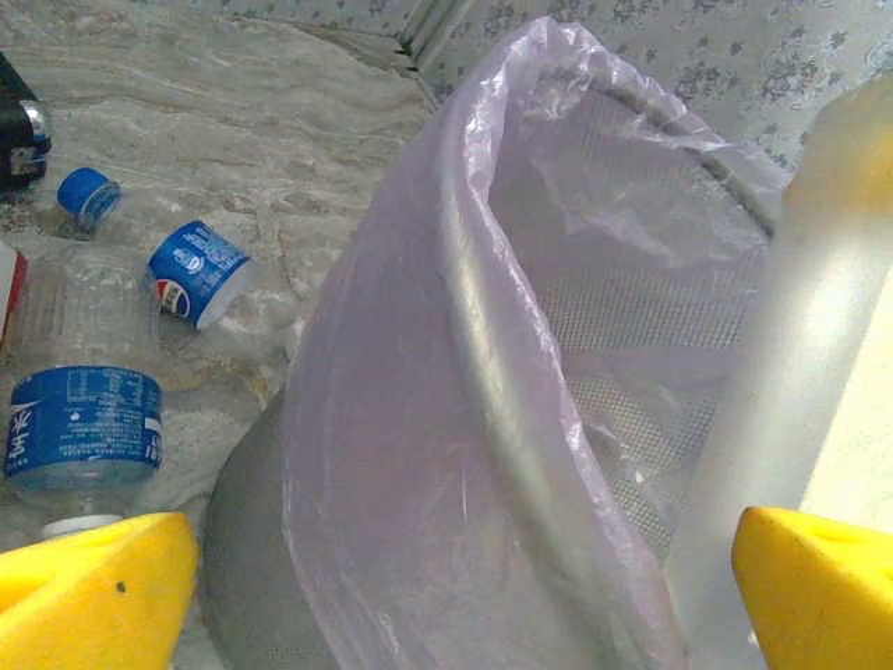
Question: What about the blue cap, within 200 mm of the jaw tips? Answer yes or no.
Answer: No

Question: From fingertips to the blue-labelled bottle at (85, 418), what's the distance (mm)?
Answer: 226

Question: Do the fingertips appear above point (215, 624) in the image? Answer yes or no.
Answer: Yes

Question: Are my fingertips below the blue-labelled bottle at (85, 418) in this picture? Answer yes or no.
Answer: Yes

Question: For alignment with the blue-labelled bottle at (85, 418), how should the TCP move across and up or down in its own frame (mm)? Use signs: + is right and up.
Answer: (-169, -68)

